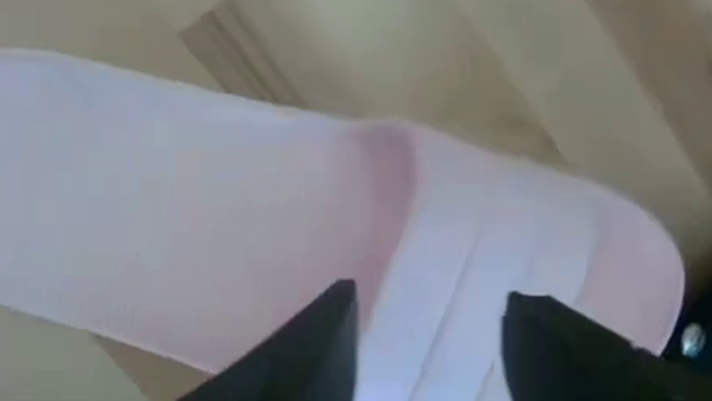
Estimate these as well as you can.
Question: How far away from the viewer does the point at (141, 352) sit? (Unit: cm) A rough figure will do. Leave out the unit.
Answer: 19

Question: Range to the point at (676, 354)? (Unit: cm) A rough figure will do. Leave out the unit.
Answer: 19

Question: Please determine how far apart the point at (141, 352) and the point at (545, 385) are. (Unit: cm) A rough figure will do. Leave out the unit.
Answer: 16

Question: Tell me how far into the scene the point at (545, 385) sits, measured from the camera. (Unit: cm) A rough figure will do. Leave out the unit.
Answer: 8

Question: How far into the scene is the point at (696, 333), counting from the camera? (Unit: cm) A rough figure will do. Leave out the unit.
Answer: 19

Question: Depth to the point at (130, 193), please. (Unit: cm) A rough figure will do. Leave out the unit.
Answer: 19

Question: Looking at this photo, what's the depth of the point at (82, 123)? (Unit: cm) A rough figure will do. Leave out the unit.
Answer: 18

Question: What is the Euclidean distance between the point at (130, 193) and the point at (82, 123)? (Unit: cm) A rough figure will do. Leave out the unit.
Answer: 3

